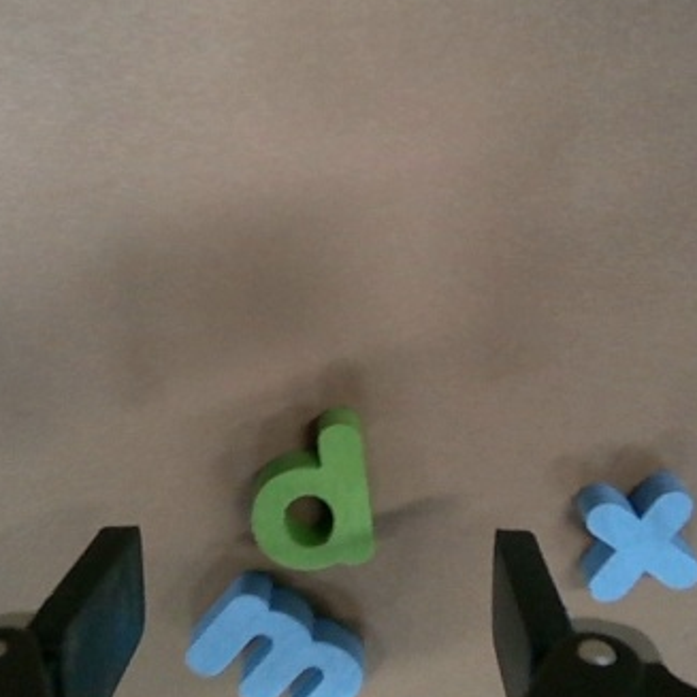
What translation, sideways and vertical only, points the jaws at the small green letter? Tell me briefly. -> Shift it 0.1 in right and 0.9 in up.
